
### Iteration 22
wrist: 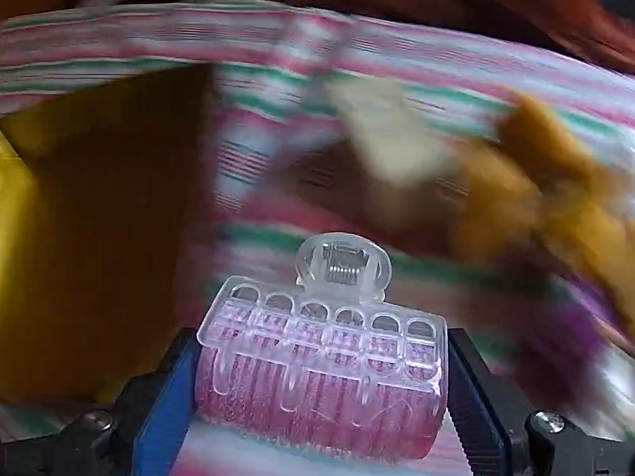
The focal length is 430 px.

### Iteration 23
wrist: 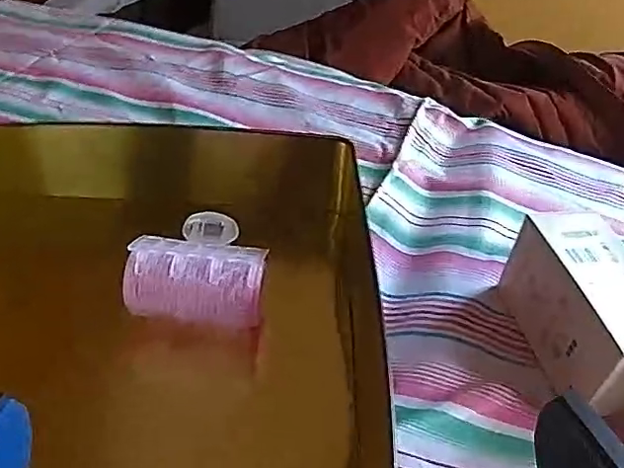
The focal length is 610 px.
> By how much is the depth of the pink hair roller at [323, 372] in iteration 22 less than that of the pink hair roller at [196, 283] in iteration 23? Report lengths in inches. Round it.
7 in
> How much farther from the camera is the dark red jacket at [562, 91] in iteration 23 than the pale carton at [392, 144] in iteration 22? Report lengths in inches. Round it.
11 in
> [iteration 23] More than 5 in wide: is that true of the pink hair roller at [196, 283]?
No
